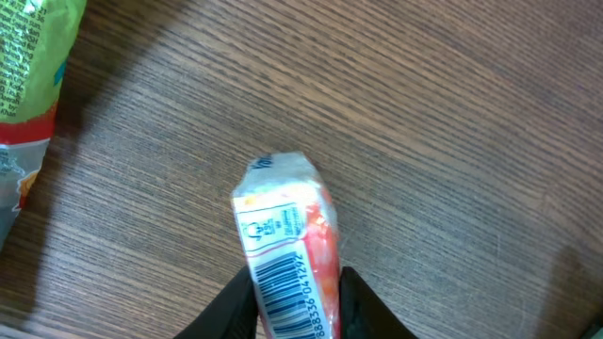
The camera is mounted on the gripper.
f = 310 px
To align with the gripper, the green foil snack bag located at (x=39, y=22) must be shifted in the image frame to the right.
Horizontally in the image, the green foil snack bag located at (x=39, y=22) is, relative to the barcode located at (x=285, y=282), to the left.
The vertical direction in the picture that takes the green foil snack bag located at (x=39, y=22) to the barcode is down.
